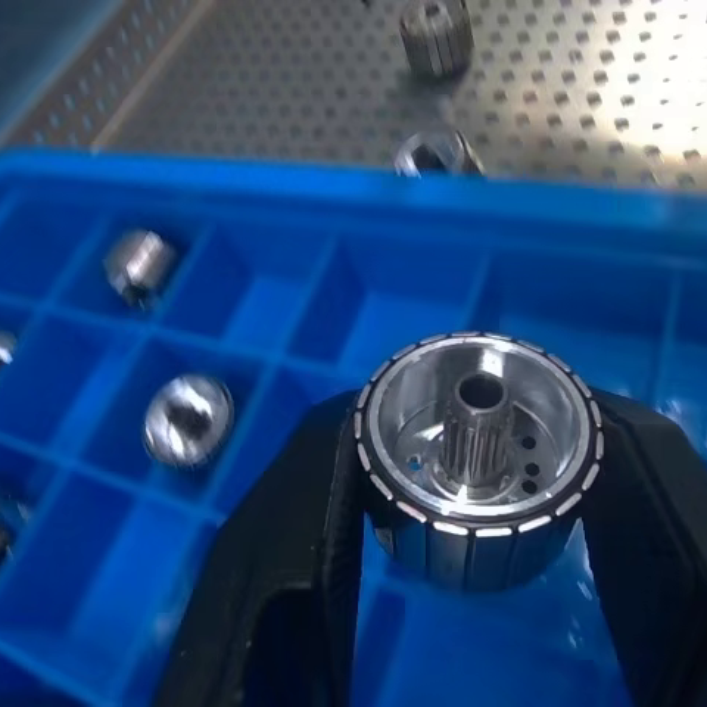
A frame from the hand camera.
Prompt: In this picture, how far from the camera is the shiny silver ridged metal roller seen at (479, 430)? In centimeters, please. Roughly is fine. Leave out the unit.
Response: 8

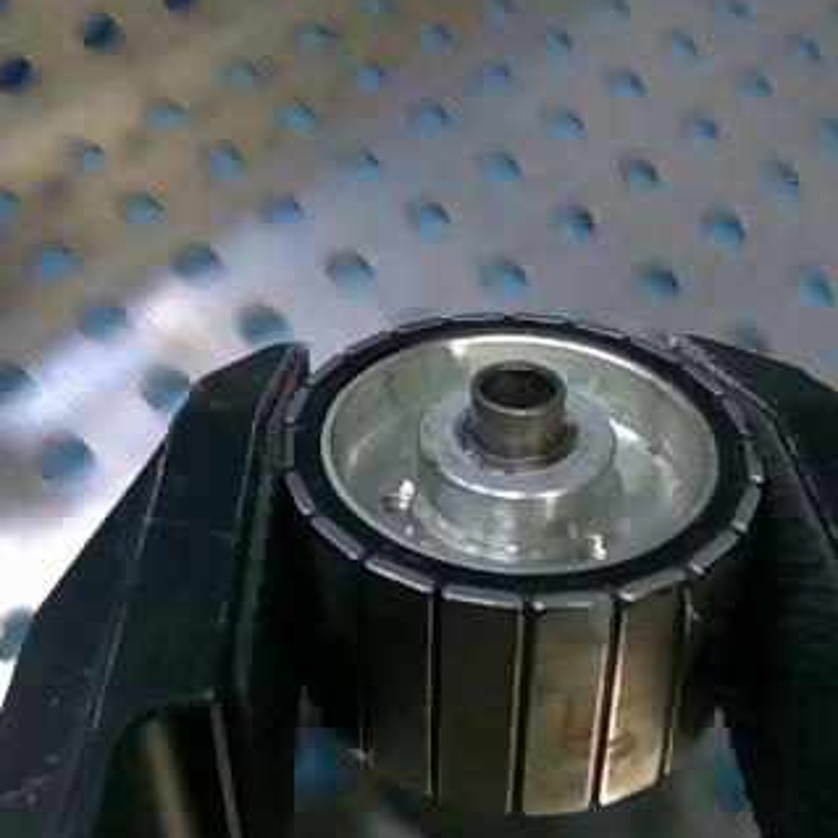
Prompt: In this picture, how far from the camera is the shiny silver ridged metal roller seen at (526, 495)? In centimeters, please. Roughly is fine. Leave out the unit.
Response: 7

